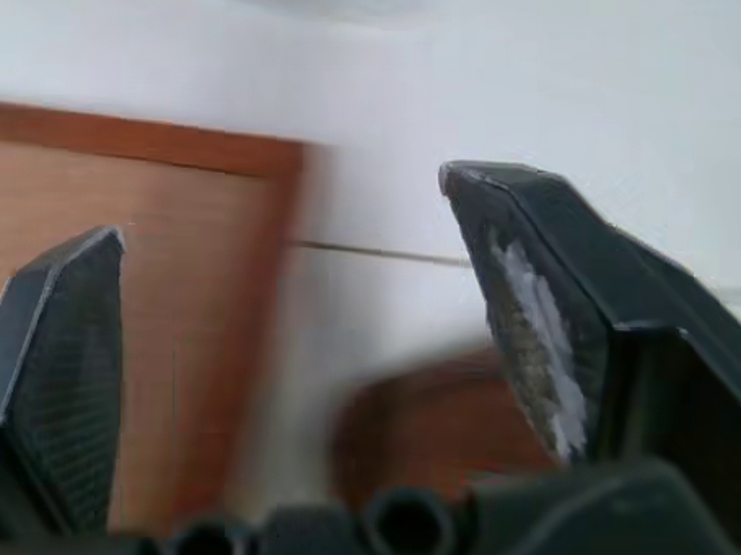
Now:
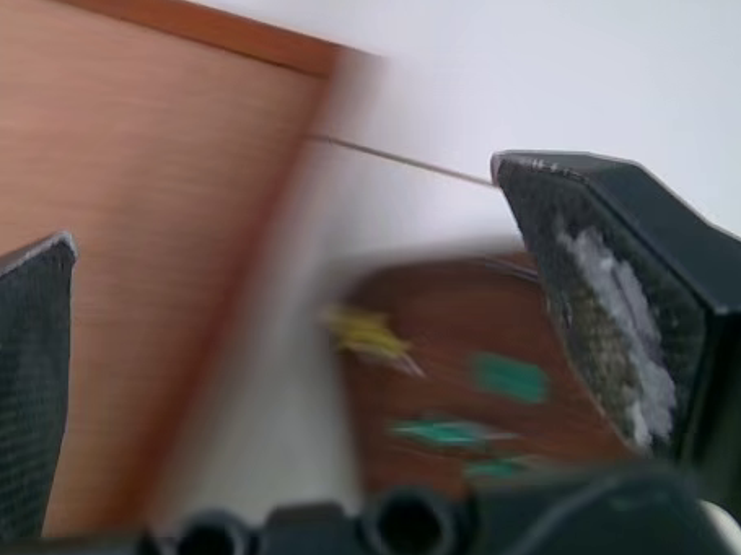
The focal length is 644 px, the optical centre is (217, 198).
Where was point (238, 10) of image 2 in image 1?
[183, 119]
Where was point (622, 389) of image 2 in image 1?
on the gripper
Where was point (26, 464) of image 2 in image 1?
on the gripper
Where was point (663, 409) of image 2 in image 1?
on the gripper
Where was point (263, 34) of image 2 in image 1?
[211, 142]
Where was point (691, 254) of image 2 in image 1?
on the gripper
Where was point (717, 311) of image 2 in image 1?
on the gripper
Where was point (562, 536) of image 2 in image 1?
on the gripper
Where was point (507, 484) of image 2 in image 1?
on the gripper
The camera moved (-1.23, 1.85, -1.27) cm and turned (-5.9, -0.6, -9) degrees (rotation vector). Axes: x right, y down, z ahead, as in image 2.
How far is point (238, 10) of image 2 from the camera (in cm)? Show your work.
Match in image 1: (183, 119)
Lens distortion: small
With the camera's turn undone = (183, 119) rotated by (5.9, 0.6, 9) degrees = (207, 47)
Shift in y = 47 − 10 = 37 px
Pixels from centre = 47 − 198 = -151 px
Depth = (focal length × move down − pixels from centre × move ahead) ÷ shift = (644 × 1.85 − (-151) × (-1.27)) ÷ 37 = (1191.4 − 191.77) ÷ 37 = 999.63 ÷ 37 = 27.0 cm
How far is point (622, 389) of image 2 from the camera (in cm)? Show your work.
Match in image 1: it moves with the camera, so can't triangulate
Estimated depth ≈ 7.2 cm
